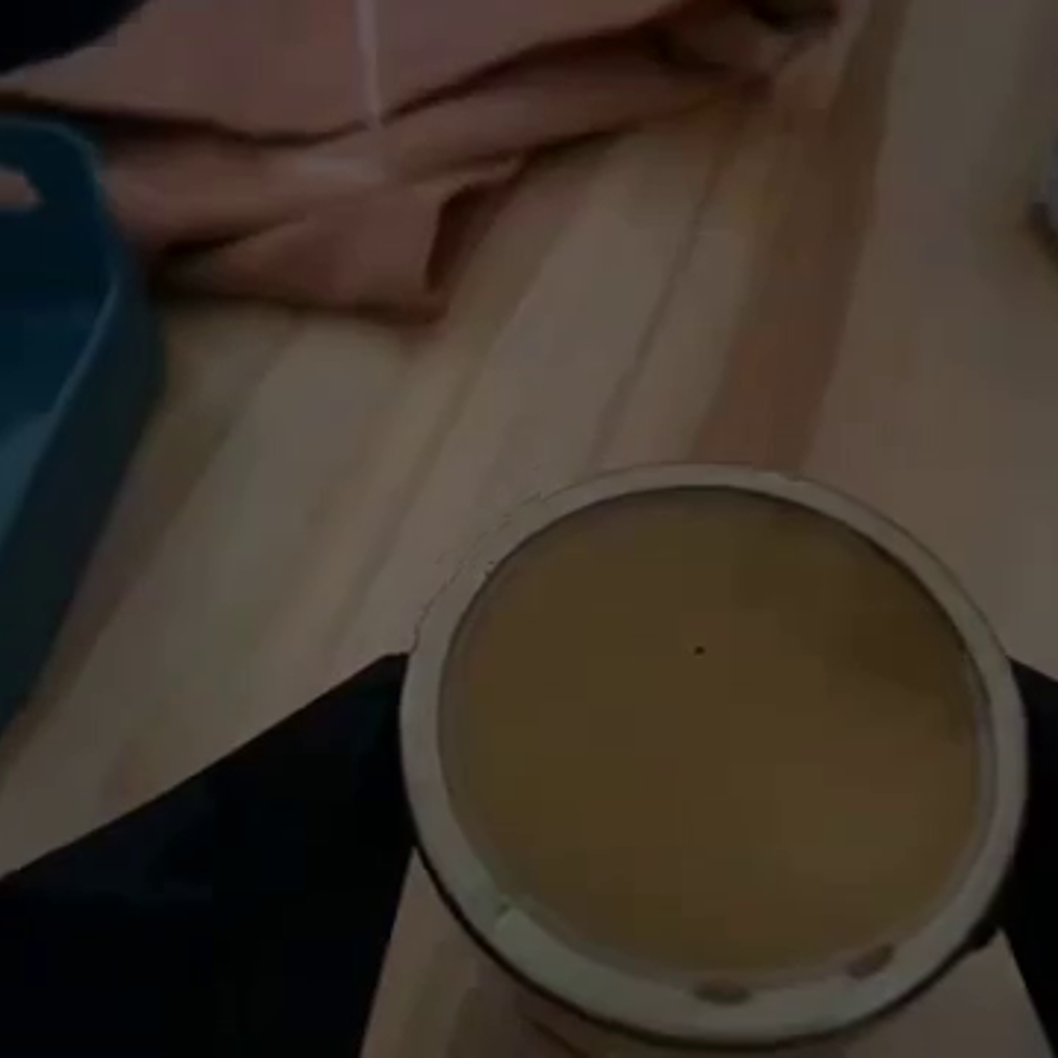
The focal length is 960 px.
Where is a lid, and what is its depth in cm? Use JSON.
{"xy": [436, 853], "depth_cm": 8.2}
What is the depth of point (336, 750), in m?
0.08
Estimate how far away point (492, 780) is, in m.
0.09
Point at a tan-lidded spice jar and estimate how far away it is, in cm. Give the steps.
Pixel: (706, 721)
Edges: (404, 755), (1027, 755)
Size in the image = 1027 - 404 = 623 px
Physical size ≈ 5.7 cm
Distance = focal length · physical size / size in the image = 960 · 5.7 / 623 = 8.8 cm
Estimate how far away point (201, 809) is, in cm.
6.7
